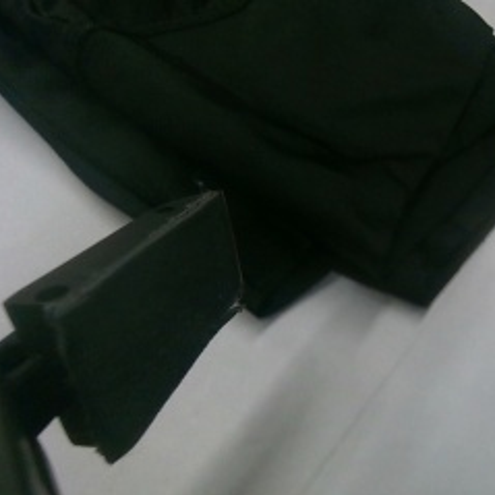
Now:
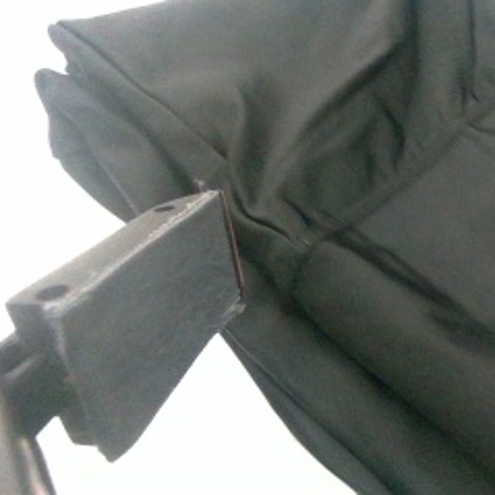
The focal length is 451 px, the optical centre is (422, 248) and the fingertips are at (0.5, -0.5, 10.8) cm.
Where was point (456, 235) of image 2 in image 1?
[252, 61]
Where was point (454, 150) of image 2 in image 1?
[253, 5]
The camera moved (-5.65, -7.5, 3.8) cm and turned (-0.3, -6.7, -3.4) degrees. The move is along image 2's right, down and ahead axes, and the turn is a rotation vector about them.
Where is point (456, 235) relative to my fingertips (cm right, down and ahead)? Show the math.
Same point in image 1: (252, 61)
Lens distortion: small
With the camera's turn undone = (252, 61) rotated by (0.3, 6.7, 3.4) degrees = (321, 57)
Disparity in y = 57 - 235 = -178 px
Pixels from centre = 57 - 248 = -191 px
Depth = (focal length * move down - pixels from centre * move ahead) / disparity = (451 * (-7.5) - (-191) * 3.8) / (-178) = (-3382.5 - (-725.8)) / (-178) = -2656.7 / (-178) = 14.9 cm
Right of the camera = (x - centre x) * depth / focal length = (456 - 422) * 14.9 / 451 = 1.1 cm
Down from the camera = (y - centre y) * depth / focal length = (235 - 248) * 14.9 / 451 = -0.4 cm
From the fingertips = (right, down, depth) - fingertips = (1.1, -0.4, 14.9) - (0.5, -0.5, 10.8) = (0.6, 0.1, 4.1) cm
Would closing now pinch that exact spot? no
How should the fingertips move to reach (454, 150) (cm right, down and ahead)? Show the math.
Same point in image 1: (253, 5)
Lens distortion: small
With the camera's turn undone = (253, 5) rotated by (0.3, 6.7, 3.4) degrees = (325, 2)
Disparity in y = 2 - 150 = -148 px
Pixels from centre = 2 - 248 = -246 px
Depth = (focal length * move down - pixels from centre * move ahead) / disparity = (451 * (-7.5) - (-246) * 3.8) / (-148) = (-3382.5 - (-934.8)) / (-148) = -2447.7 / (-148) = 16.5 cm
Right of the camera = (x - centre x) * depth / focal length = (454 - 422) * 16.5 / 451 = 1.2 cm
Down from the camera = (y - centre y) * depth / focal length = (150 - 248) * 16.5 / 451 = -3.6 cm
From the fingertips = (right, down, depth) - fingertips = (1.2, -3.6, 16.5) - (0.5, -0.5, 10.8) = (0.7, -3.1, 5.7) cm
Would closing now pinch that exact spot? no
